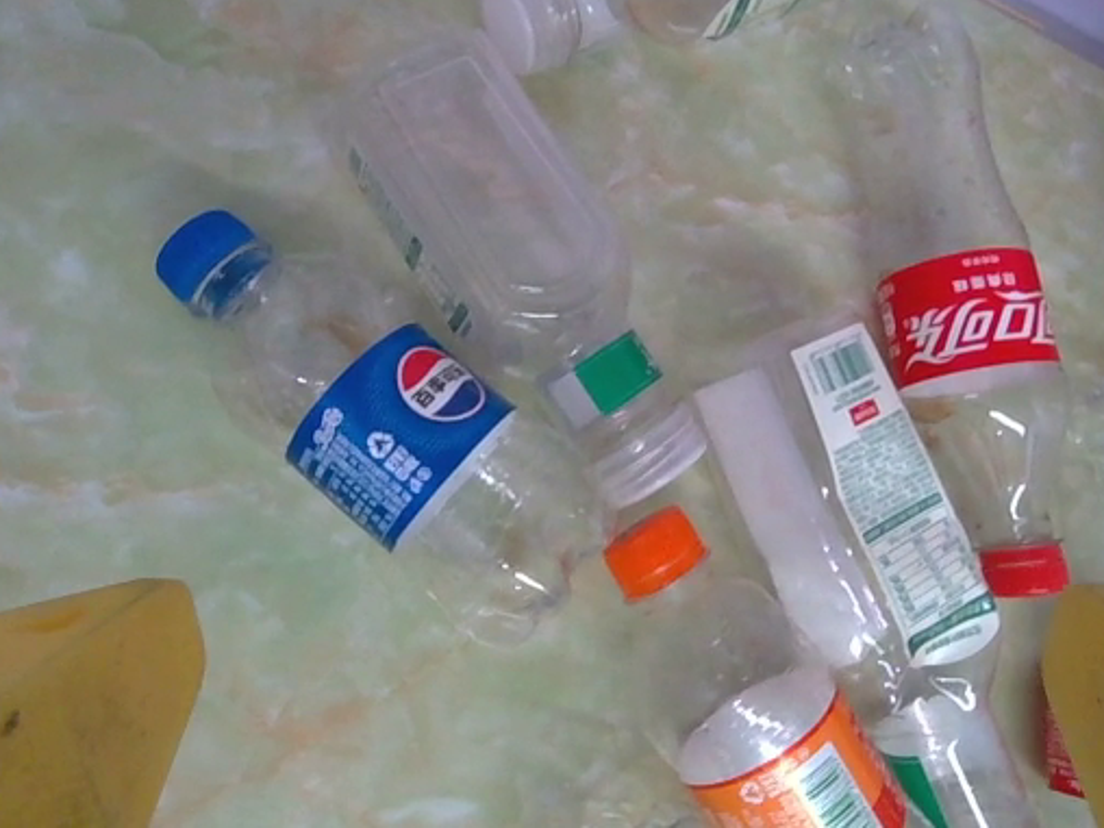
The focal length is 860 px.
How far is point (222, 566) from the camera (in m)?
0.261
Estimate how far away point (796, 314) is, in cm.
36.0
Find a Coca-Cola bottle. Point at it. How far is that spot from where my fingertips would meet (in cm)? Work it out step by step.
Where the fingertips would meet: pixel (620, 572), depth ≈ 9.5 cm
Coca-Cola bottle: pixel (961, 300), depth ≈ 32.2 cm
Forward = object depth − fingertip depth = 32.2 − 9.5 = 22.7 cm
Right of the fingertips ≈ 13.1 cm
Down from the fingertips ≈ -3.2 cm
Distance = √(forward² + right² + down²) = √(22.7² + 13.1² + (-3.2)²) = 26.4 cm
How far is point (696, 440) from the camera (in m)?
0.281
